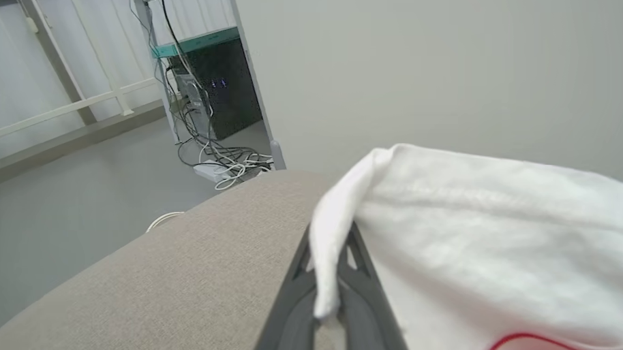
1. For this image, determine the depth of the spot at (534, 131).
About 0.491 metres
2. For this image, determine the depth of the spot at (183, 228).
About 0.458 metres
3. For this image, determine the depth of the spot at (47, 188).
About 1.720 metres
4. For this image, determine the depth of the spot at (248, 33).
About 0.847 metres
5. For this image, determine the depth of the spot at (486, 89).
About 0.515 metres
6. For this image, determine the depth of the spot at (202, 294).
About 0.330 metres
